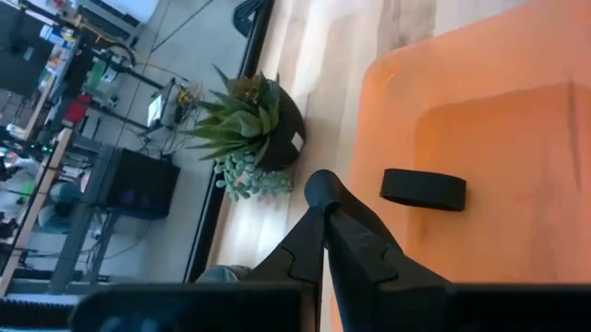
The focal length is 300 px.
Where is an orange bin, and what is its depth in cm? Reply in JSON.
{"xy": [475, 113], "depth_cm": 21.3}
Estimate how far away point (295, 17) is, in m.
0.43
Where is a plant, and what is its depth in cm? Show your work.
Location: (247, 181)
Edge pixels: (224, 177), (285, 172)
Apparent span = √((285 − 224)² + (177 − 172)²) = 61 px
True span ≈ 6.5 cm
Distance = focal length × true span ÷ apparent span = 300 × 6.5 ÷ 61 = 32.0 cm
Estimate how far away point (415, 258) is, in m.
0.21
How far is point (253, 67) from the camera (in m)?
0.46
